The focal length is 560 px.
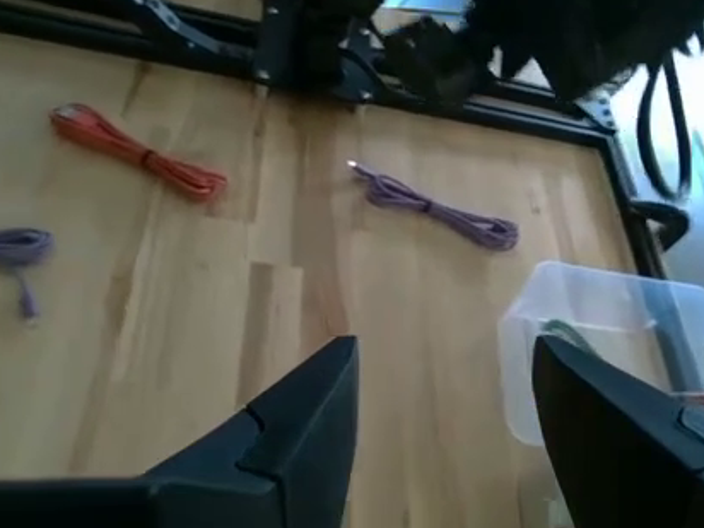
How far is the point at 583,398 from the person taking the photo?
0.262 feet

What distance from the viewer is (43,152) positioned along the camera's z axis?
496 millimetres

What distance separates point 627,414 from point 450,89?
0.936 ft

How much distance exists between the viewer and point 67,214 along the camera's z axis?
1.542ft

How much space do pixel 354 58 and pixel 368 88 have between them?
0.108ft

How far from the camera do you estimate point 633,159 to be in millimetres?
657

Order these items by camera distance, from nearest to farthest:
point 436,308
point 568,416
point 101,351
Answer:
1. point 568,416
2. point 101,351
3. point 436,308

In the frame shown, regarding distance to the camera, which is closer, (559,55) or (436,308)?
(559,55)

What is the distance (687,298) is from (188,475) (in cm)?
54.0

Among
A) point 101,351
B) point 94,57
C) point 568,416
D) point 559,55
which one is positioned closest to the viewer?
point 568,416

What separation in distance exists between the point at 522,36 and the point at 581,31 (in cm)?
4.7

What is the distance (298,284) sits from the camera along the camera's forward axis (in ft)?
1.59

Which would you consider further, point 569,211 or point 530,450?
point 569,211

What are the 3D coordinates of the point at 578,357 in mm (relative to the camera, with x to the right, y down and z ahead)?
(38, 16, 90)

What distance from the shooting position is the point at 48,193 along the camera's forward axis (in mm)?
477

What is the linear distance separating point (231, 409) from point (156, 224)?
0.17 metres

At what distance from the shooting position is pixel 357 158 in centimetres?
57.6

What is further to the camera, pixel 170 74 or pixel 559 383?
pixel 170 74

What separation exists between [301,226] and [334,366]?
432mm

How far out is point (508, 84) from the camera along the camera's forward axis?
0.67 meters

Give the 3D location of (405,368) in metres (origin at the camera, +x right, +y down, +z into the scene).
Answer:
(0.046, 0.088, 0.465)

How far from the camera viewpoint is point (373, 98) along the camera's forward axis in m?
0.60

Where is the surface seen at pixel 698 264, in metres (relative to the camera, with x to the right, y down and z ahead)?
(1.237, 0.000, 1.865)
